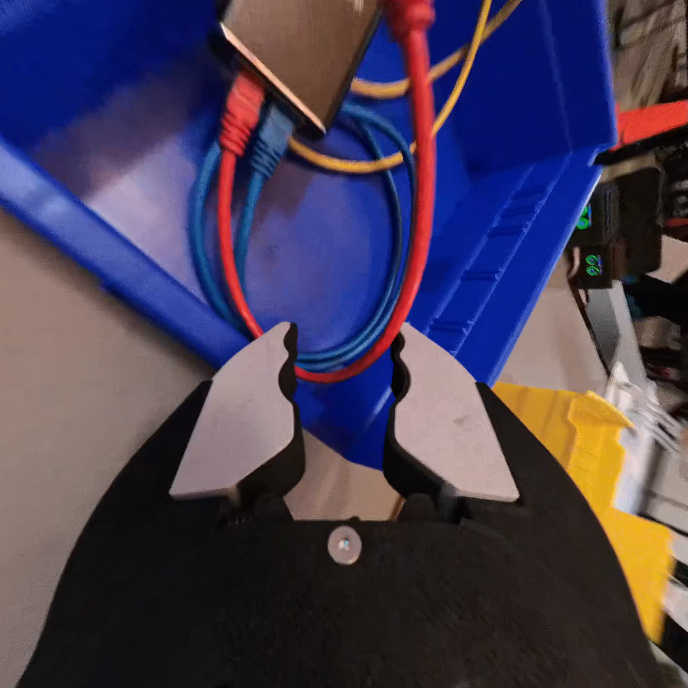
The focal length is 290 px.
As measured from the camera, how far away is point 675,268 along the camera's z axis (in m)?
2.170

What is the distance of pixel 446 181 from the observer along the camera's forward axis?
0.856 feet

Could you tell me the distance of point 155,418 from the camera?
0.154 m

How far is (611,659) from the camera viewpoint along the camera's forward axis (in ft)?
0.133

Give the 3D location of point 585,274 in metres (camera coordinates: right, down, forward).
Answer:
(0.380, -0.110, 0.454)

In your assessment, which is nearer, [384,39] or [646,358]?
[384,39]

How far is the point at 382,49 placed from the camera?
0.676ft

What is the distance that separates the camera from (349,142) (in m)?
0.200

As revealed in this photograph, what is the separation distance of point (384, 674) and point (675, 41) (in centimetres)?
553.9

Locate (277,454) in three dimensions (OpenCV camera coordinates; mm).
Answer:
(-16, 26, 69)

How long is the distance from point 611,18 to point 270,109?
11.997 ft

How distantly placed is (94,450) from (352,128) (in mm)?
246

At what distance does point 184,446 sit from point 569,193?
0.273 meters

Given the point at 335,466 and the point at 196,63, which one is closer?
the point at 196,63

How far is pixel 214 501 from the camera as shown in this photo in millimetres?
60

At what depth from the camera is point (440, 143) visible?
250 millimetres

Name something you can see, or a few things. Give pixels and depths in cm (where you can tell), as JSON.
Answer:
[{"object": "blue bin", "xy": [111, 93], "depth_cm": 12.8}, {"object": "yellow cord", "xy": [346, 163]}]

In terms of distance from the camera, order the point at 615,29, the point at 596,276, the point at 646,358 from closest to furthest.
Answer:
1. the point at 596,276
2. the point at 615,29
3. the point at 646,358
